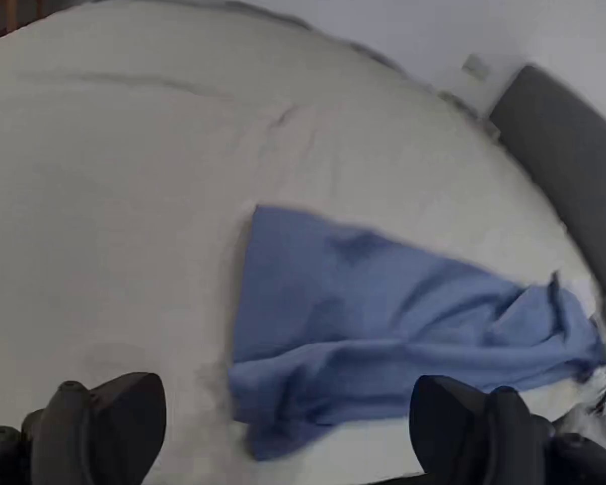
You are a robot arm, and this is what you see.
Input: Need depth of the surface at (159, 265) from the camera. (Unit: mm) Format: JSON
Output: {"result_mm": 184}
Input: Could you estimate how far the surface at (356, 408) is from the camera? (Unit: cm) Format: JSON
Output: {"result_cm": 16.5}
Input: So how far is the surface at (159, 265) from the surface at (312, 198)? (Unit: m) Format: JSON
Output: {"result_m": 0.168}
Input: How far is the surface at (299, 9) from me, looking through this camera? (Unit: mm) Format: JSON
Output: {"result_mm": 1041}
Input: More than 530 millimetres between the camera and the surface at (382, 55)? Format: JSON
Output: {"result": true}
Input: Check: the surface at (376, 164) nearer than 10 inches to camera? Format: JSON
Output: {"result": false}
